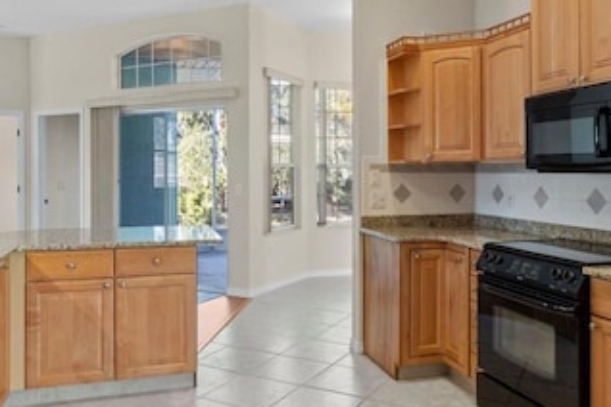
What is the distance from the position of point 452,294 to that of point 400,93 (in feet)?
4.53

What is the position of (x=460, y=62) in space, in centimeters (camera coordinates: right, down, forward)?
(99, -90, 361)

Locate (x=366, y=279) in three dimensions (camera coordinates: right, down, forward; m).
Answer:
(0.42, 0.52, 3.98)

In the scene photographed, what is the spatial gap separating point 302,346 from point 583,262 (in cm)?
236

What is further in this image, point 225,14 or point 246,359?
point 225,14

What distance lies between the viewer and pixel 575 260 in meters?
2.46

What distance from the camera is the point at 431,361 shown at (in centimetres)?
353

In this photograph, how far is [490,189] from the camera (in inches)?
157

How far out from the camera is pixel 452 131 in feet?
11.9

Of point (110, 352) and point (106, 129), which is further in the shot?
point (106, 129)

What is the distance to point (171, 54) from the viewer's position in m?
6.26

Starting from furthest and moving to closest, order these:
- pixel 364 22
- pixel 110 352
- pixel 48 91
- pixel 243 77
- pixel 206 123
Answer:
pixel 206 123, pixel 48 91, pixel 243 77, pixel 364 22, pixel 110 352

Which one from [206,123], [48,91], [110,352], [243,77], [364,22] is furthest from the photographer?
[206,123]

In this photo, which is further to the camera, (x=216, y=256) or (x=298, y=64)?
(x=216, y=256)

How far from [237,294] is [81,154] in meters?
2.50

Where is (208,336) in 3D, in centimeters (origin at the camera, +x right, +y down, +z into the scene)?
(-75, 103, 457)

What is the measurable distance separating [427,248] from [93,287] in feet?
6.32

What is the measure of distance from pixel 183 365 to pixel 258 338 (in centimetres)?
114

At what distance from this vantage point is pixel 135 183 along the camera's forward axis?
7.50 meters

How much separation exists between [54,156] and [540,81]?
6.02 metres

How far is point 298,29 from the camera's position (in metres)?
6.57

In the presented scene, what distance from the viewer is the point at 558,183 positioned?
3.36m

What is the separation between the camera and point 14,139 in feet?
23.7
